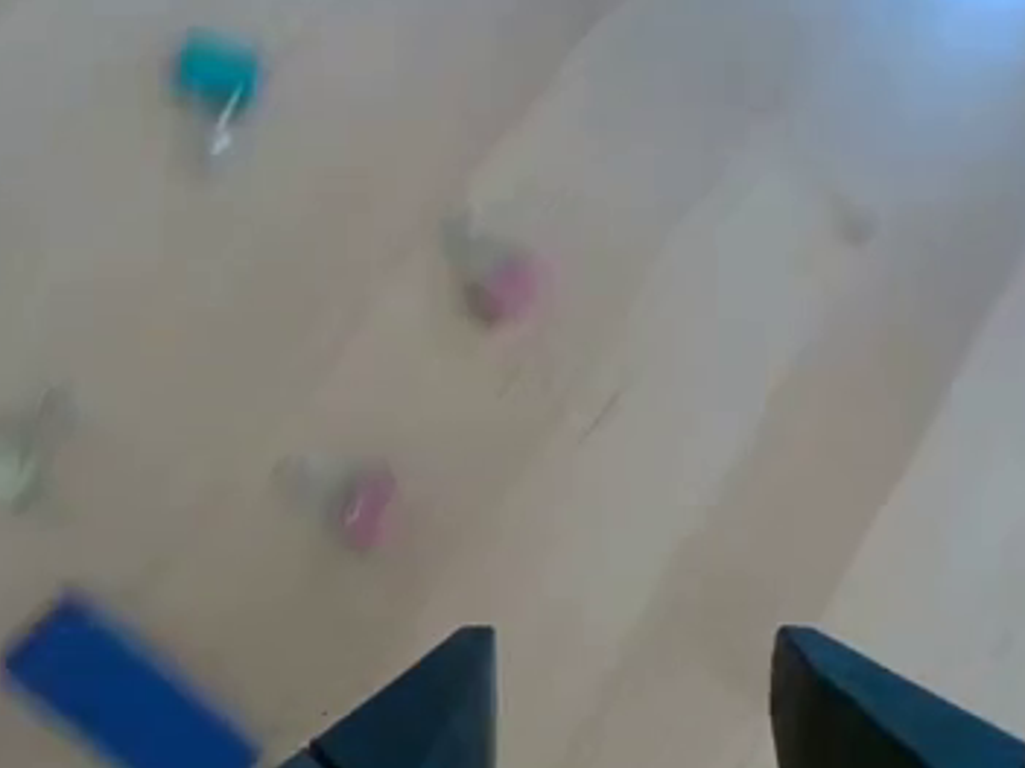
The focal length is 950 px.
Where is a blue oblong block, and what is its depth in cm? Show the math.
Location: (89, 670)
Edges: (97, 749), (162, 667)
Apparent size = √((162 − 97)² + (749 − 667)²) = 105 px
Real size ≈ 1.9 cm
Distance from the camera = focal length × real size ÷ apparent size = 950 × 1.9 ÷ 105 = 17.2 cm
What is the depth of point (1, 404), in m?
0.179
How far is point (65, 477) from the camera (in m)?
0.183
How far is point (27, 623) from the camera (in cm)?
17.8
